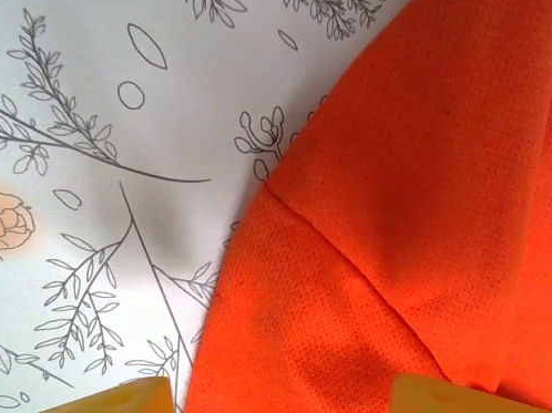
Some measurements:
(1) From the jaws, how far left or right is the orange cloth at [433, 233]? (in cm) No need to be exact. Leave out the unit. Use signs: + is left.
Solution: -4
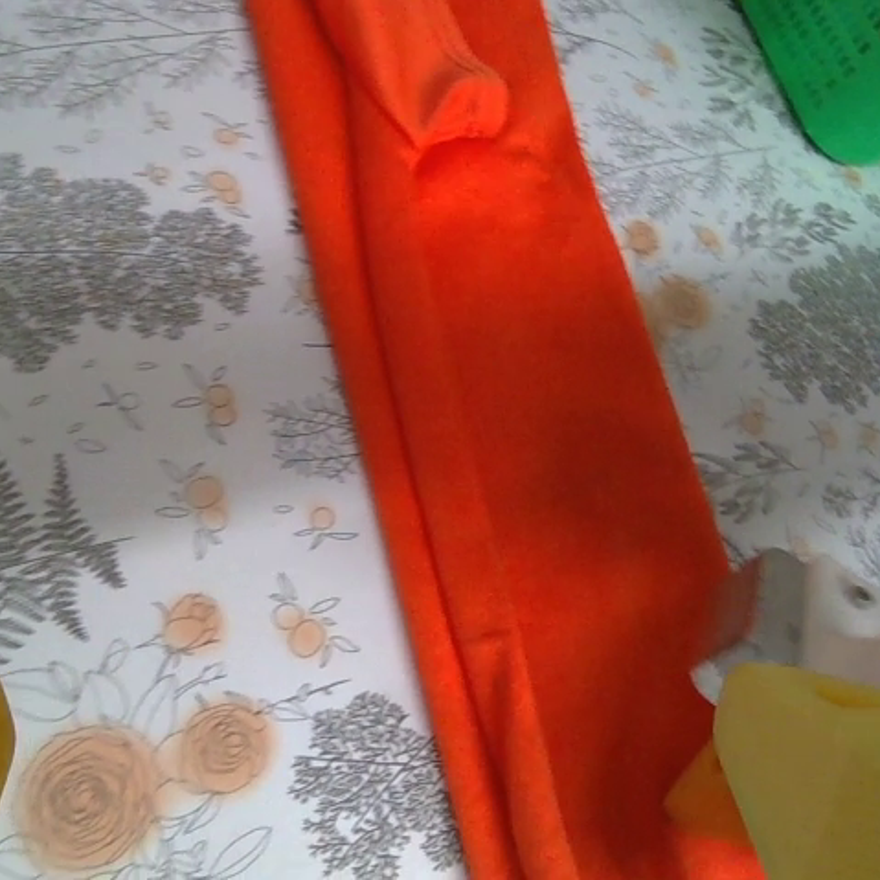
(2) From the jaws, how far left or right is the orange cloth at [555, 548]? (in cm) No need to be exact. Leave out the unit. Positive means left.
Solution: -8
